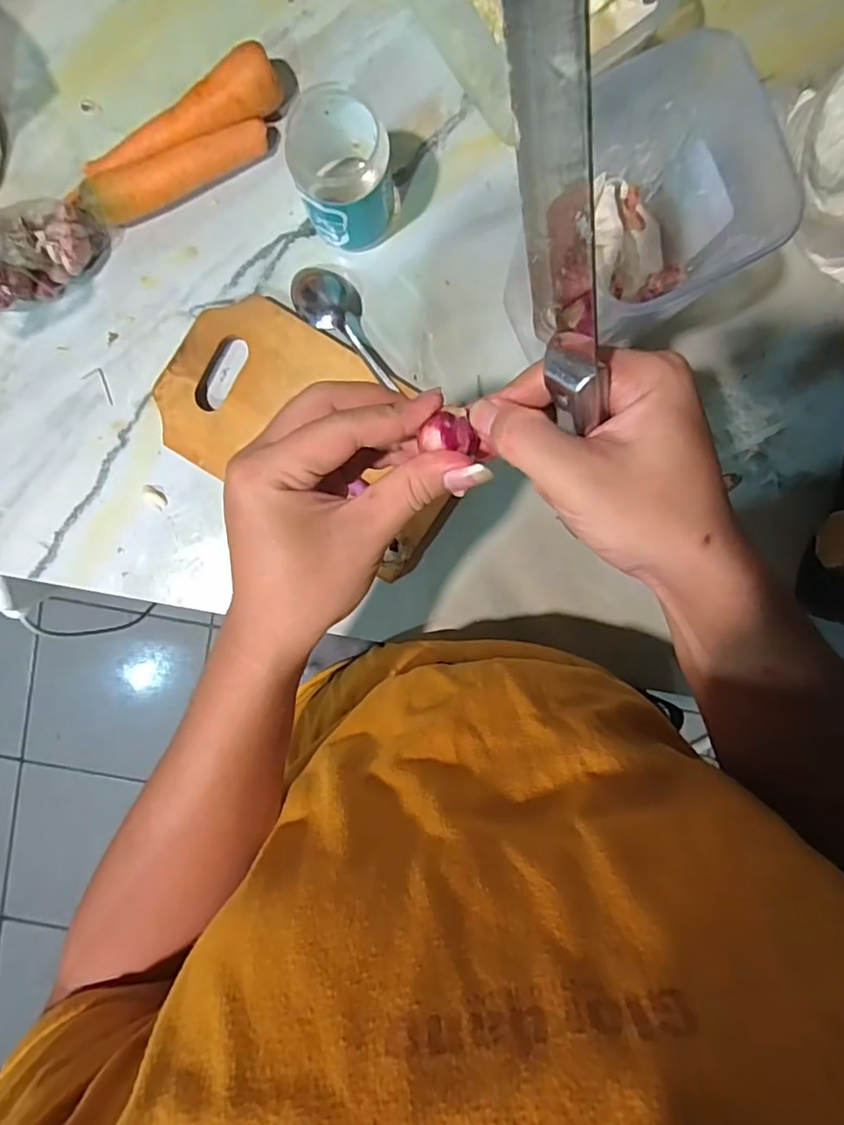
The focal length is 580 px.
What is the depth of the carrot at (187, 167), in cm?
42.6
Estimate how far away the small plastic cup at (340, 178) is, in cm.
40.5
